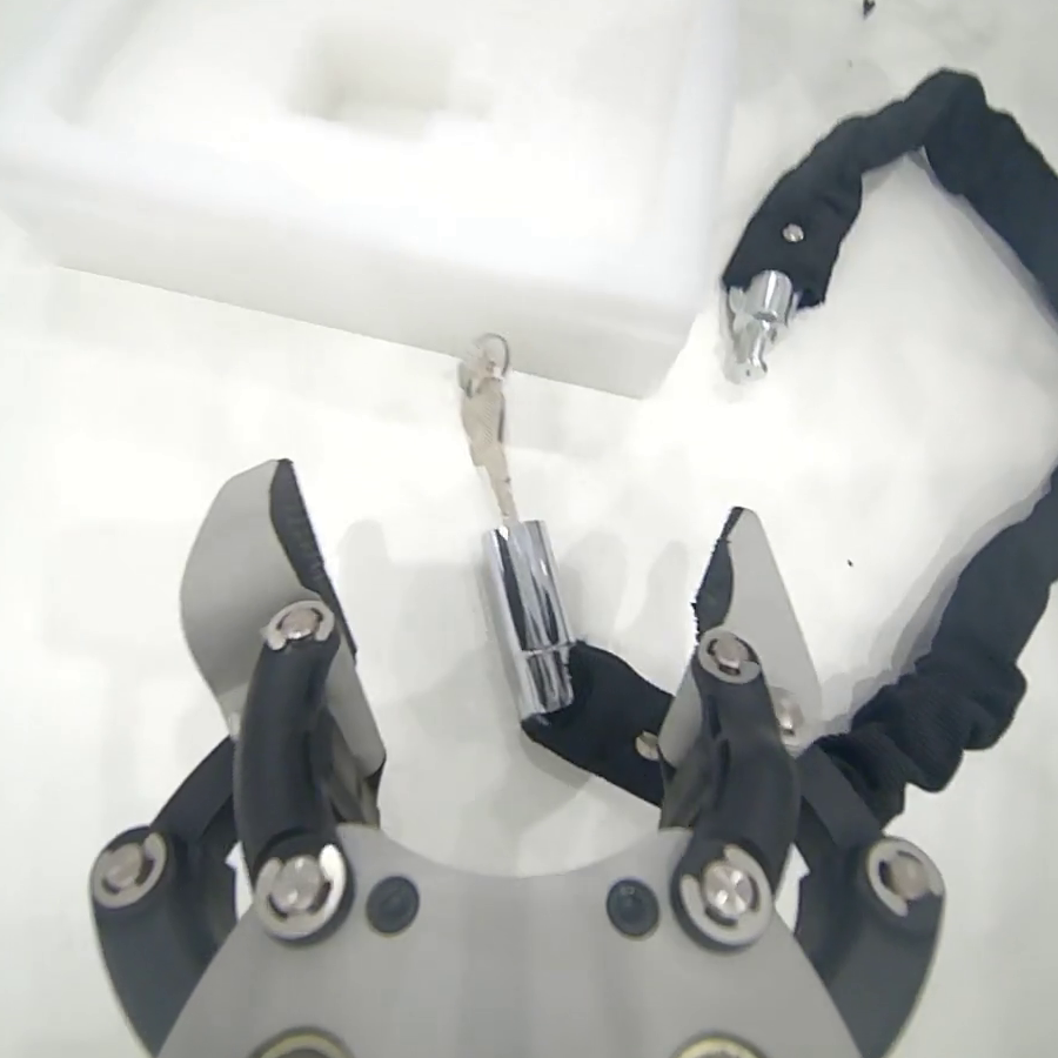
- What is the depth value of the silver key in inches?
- 6.8 inches
